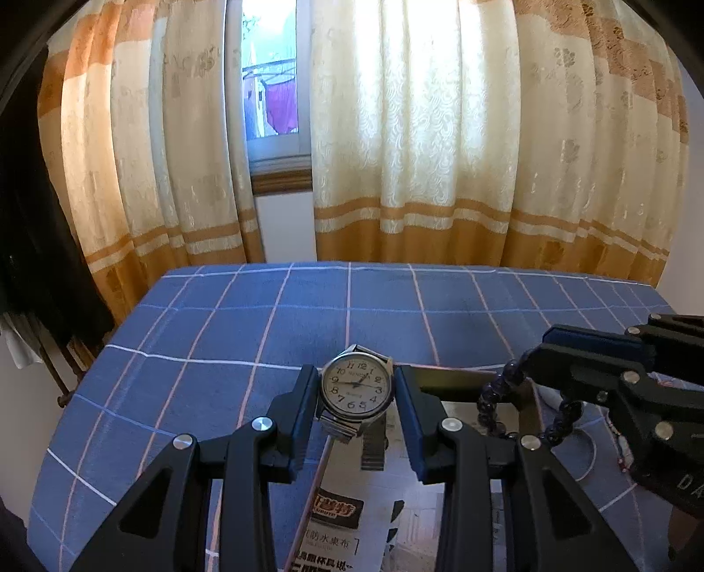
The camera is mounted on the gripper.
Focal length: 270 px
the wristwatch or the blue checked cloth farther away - The blue checked cloth.
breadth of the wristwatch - 3.1 centimeters.
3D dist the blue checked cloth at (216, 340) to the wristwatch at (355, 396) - 22.7 centimeters.
